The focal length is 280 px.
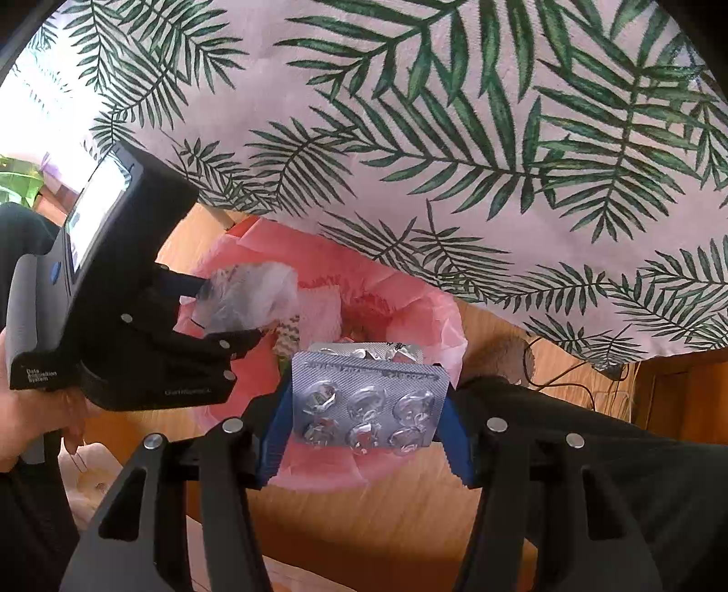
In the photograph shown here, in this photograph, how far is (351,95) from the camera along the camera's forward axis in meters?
0.100

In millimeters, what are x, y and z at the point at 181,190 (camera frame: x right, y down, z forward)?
(-73, -46, 92)

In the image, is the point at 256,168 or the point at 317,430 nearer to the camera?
the point at 317,430

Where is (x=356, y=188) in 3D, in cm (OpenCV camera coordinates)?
(-0.2, -7.3, 17.2)

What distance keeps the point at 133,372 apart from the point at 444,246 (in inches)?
8.01

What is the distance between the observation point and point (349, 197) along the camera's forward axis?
0.606 feet

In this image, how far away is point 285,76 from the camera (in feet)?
0.319

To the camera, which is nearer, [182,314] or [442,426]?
[442,426]

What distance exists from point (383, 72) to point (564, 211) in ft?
0.346

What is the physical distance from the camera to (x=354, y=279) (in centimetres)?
42.1

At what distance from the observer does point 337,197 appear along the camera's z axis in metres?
0.190

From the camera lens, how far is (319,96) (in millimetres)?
106

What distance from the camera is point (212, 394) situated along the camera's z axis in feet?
0.446

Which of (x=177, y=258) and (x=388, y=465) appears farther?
(x=177, y=258)

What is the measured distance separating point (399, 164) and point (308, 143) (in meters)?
0.055

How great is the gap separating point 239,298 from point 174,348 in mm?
80

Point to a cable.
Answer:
(562,377)

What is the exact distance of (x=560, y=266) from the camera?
148mm
